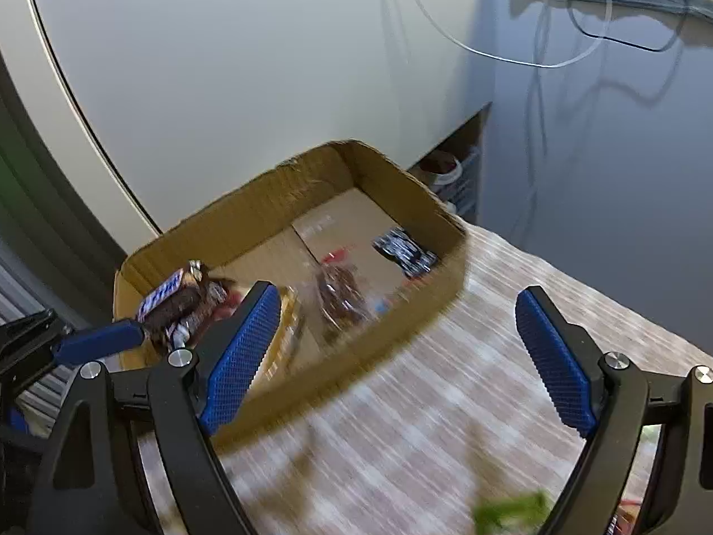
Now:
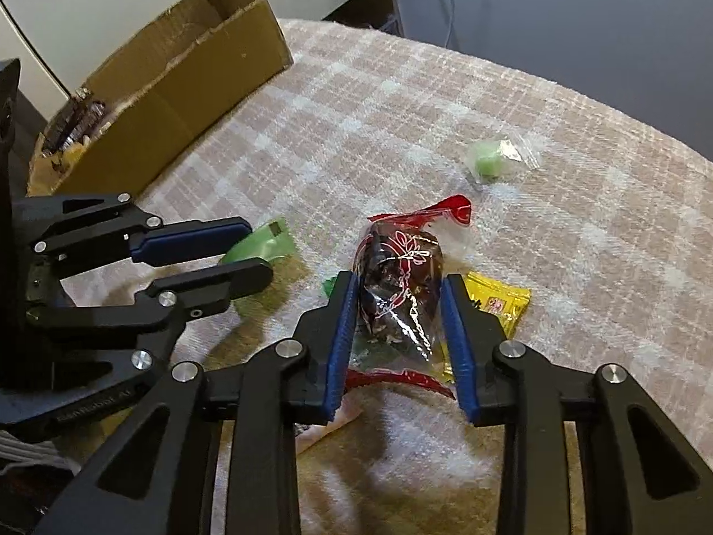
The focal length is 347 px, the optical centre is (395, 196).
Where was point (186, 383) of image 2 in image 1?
on the gripper
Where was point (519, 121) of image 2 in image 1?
hidden
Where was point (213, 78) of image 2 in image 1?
[403, 322]
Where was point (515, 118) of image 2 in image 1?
hidden
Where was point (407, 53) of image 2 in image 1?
[583, 304]
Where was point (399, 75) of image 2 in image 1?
hidden
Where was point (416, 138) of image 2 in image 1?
hidden
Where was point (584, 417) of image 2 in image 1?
on the gripper
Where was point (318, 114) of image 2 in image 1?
[512, 373]
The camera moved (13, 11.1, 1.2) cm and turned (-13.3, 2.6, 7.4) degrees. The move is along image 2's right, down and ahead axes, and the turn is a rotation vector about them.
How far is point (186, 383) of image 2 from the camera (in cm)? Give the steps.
In image 1: it moves with the camera, so can't triangulate
Estimated depth ≈ 5.9 cm
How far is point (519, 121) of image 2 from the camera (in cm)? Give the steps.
In image 1: hidden, so can't triangulate
Estimated depth ≈ 18.3 cm
